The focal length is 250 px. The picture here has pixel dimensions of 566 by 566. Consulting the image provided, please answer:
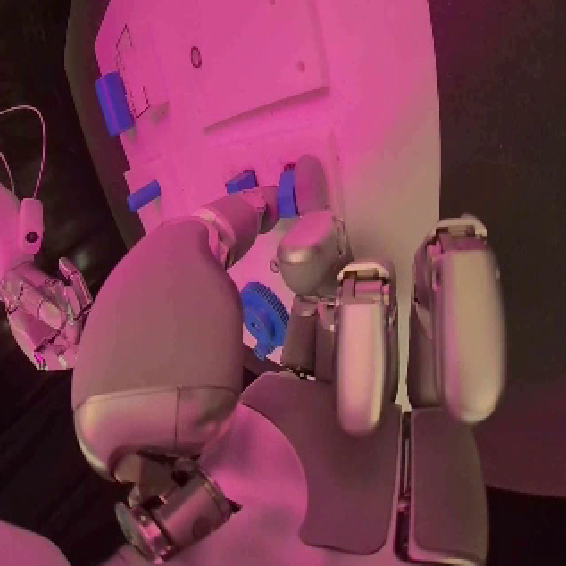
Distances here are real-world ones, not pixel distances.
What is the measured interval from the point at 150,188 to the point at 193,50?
145 mm

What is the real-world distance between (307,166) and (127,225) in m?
0.505

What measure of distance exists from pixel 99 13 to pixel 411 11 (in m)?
0.374

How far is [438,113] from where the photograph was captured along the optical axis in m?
0.084

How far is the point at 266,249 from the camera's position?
7.82 inches

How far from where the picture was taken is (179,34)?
128 mm

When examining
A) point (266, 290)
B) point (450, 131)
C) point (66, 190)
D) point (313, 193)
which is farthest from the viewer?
point (66, 190)

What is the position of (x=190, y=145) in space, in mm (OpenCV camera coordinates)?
(-83, -96, 193)

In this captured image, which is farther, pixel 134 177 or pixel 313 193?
pixel 134 177

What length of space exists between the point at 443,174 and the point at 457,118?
0.023m

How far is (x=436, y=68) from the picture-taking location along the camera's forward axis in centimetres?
7.5

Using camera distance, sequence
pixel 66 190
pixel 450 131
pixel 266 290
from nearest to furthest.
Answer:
pixel 450 131 → pixel 266 290 → pixel 66 190

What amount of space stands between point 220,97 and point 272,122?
1.58 inches

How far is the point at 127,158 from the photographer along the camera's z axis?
0.293m

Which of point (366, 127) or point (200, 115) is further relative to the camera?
point (200, 115)

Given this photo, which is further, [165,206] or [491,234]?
[165,206]

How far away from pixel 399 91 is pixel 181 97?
0.554 ft

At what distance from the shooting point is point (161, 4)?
0.122 m

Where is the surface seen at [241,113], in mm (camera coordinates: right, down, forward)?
(-25, -83, 134)

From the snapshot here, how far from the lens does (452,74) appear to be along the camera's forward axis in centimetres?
7.2

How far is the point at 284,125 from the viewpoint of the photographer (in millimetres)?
130

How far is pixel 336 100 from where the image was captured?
107mm

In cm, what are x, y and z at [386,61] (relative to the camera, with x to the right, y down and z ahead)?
(4.8, -7.7, 8.4)
